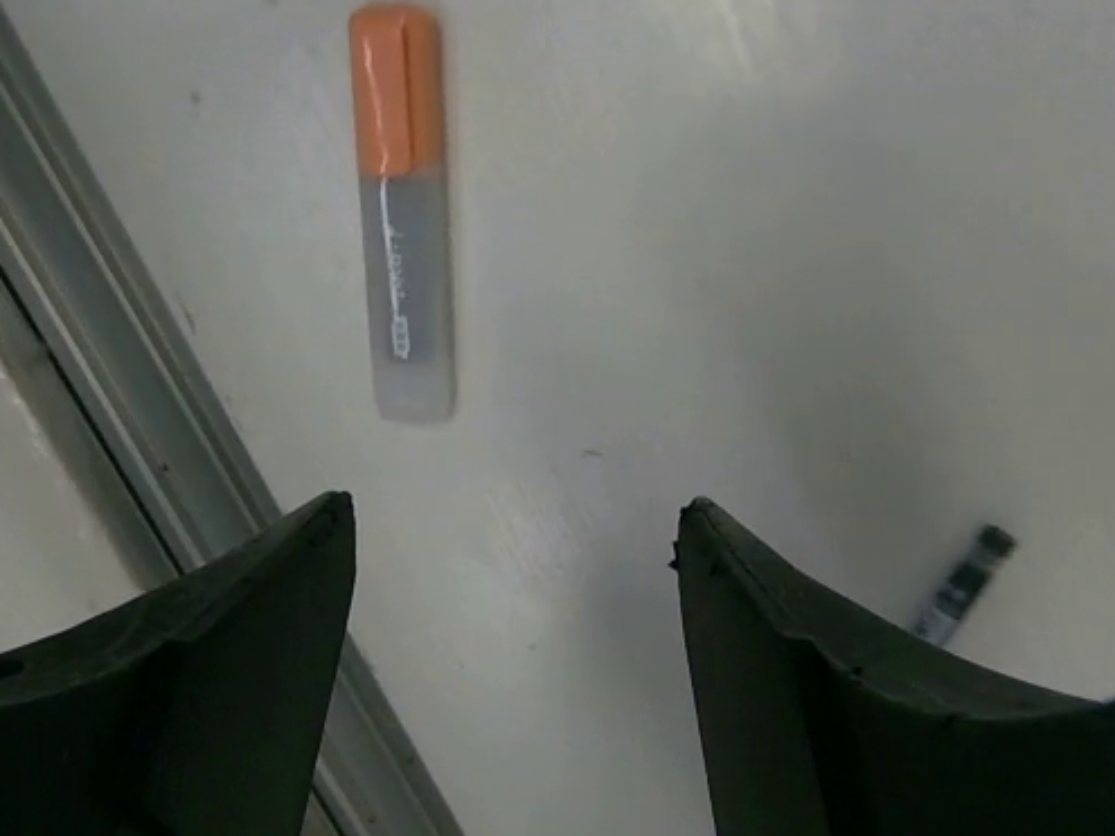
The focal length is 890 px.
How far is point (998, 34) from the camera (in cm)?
21.6
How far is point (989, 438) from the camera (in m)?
0.244
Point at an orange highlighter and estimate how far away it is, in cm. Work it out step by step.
Position in the image: (395, 34)
Edges: (393, 2), (414, 421)
Size in the image = √((414 − 393)² + (421 − 2)²) = 420 px
Real size ≈ 12.1 cm
Distance = focal length × real size ÷ size in the image = 890 × 12.1 ÷ 420 = 25.6 cm
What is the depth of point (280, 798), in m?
0.111
